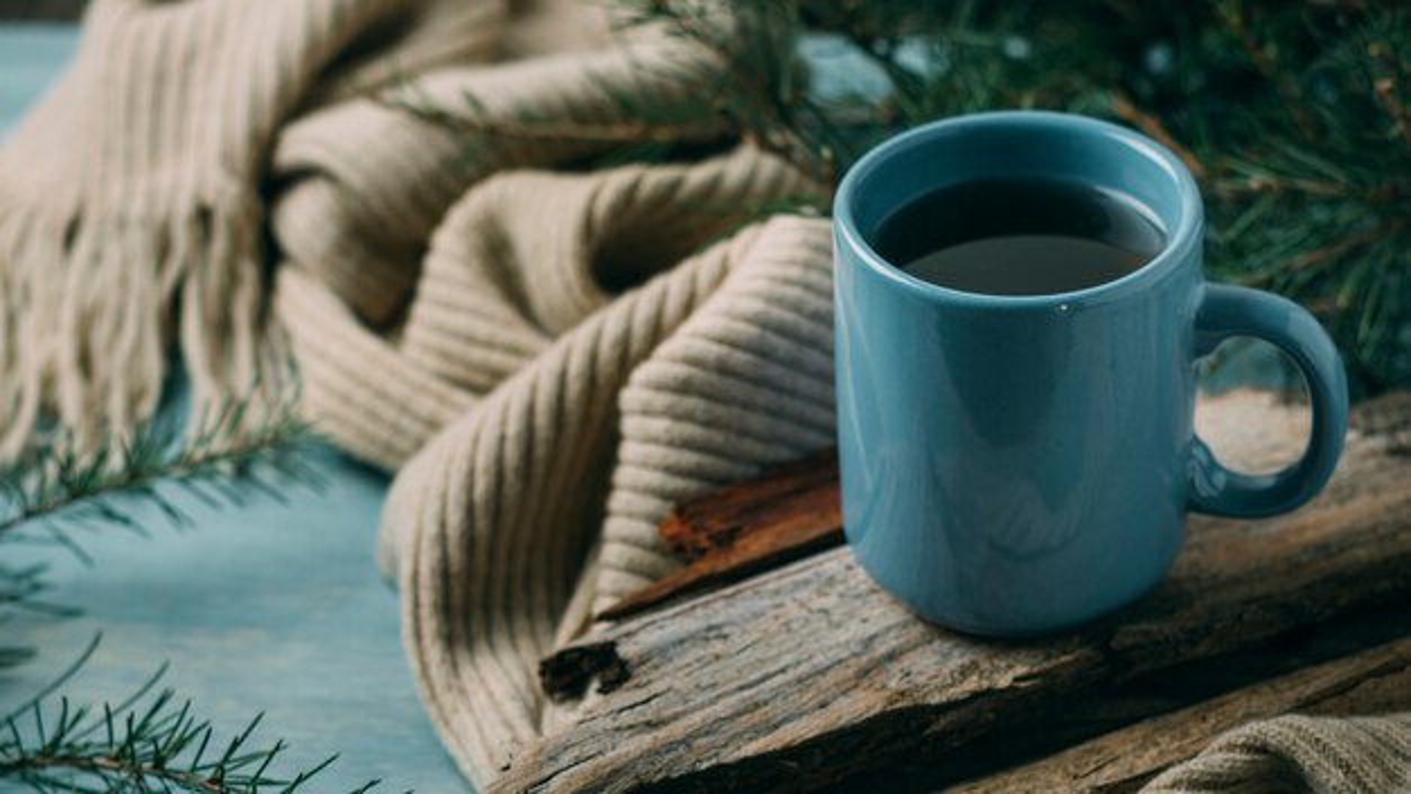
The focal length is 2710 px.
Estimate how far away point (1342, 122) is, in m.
0.713
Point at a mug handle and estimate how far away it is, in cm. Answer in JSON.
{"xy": [1319, 386], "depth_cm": 61.8}
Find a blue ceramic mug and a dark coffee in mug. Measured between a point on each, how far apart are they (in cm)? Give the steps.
Blue ceramic mug: at (1042, 393), depth ≈ 59.0 cm
Dark coffee in mug: at (1019, 235), depth ≈ 63.8 cm
Offset across the image ≈ 3.7 cm
Depth offset = 63.8 - 59.0 = 4.8 cm
Straight-line distance = sqrt(offset across the image^2 + depth offset^2) = sqrt(3.7^2 + 4.8^2) = 6.1 cm
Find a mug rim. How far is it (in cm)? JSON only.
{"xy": [1024, 120], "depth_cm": 63.4}
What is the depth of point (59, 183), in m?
0.859
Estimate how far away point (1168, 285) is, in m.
0.589
